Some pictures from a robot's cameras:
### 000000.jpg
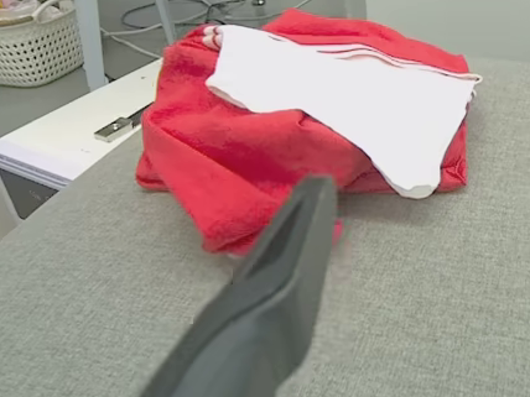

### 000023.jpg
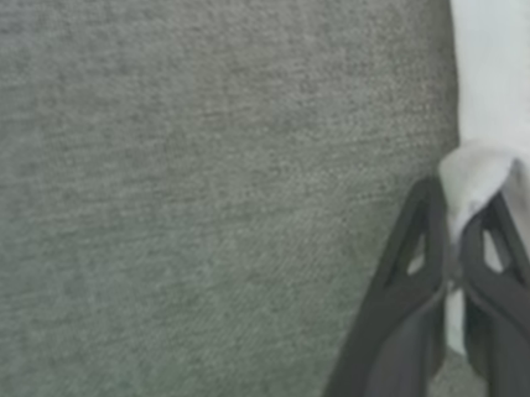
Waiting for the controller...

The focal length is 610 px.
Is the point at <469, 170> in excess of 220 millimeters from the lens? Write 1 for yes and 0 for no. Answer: 0
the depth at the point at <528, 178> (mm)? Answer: roughly 95 millimeters
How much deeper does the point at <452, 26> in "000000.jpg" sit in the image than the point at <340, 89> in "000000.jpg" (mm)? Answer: roughly 410 millimeters
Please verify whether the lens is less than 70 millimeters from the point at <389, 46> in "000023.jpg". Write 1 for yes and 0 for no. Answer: 0
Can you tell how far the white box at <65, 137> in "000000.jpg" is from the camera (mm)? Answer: roughly 861 millimeters
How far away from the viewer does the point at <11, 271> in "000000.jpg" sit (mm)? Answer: roughly 364 millimeters
